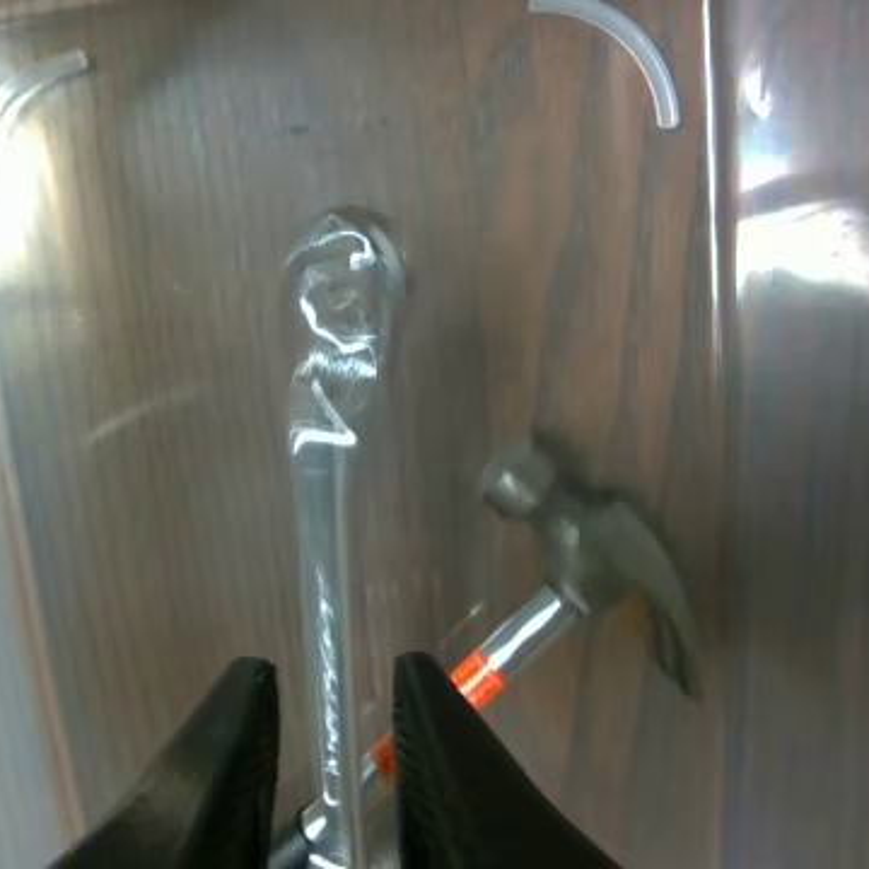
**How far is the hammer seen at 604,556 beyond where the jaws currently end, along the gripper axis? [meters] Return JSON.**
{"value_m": 0.081}

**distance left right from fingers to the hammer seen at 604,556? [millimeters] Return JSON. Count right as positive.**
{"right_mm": 65}

